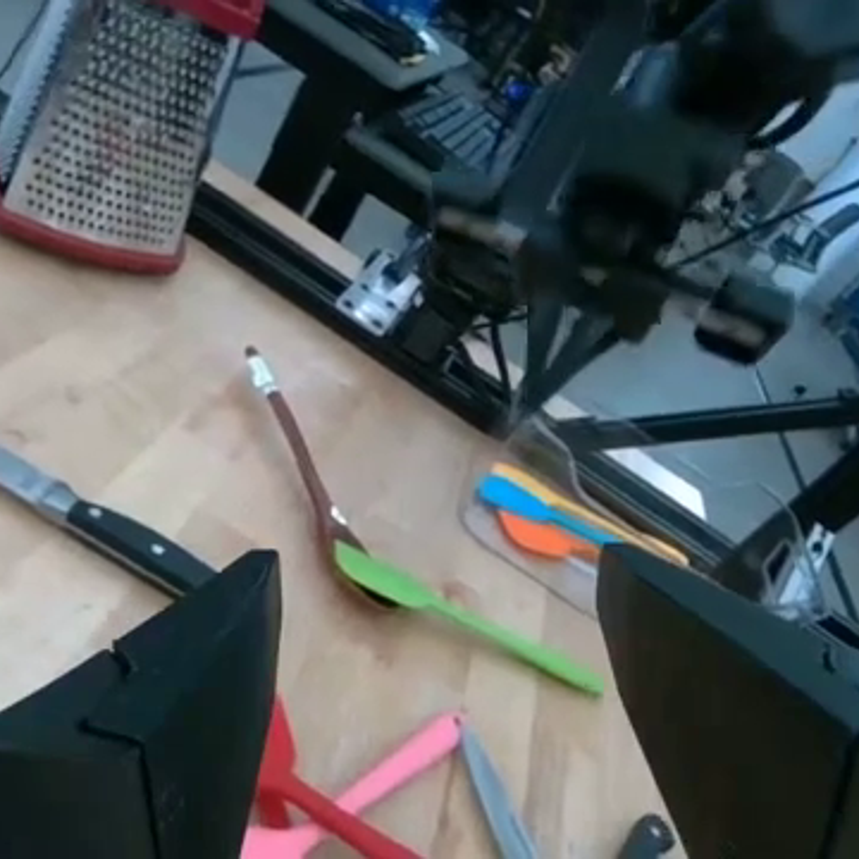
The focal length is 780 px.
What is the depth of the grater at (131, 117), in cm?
49.9
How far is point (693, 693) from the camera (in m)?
0.080
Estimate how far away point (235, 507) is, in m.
0.460
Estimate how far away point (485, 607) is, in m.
0.510
